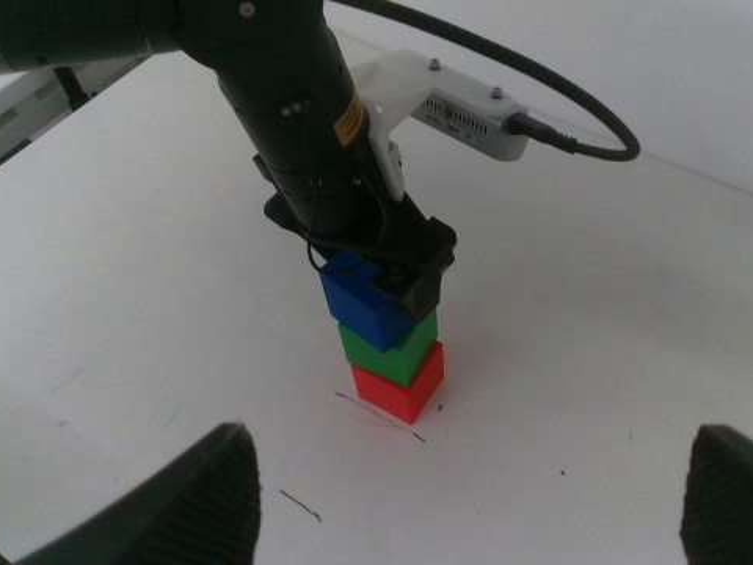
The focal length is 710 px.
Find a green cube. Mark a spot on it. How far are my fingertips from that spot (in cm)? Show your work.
Where the fingertips would meet: at (469, 477), depth ≈ 11.9 cm
Green cube: at (396, 363), depth ≈ 47.8 cm
Forward = object depth − fingertip depth = 47.8 − 11.9 = 35.9 cm
Right of the fingertips ≈ -2.7 cm
Down from the fingertips ≈ 2.0 cm
Straight-line distance = √(forward² + right² + down²) = √(35.9² + (-2.7)² + 2.0²) = 36.1 cm
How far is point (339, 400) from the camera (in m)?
0.554
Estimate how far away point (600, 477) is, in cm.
50.6
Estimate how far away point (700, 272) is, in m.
0.614
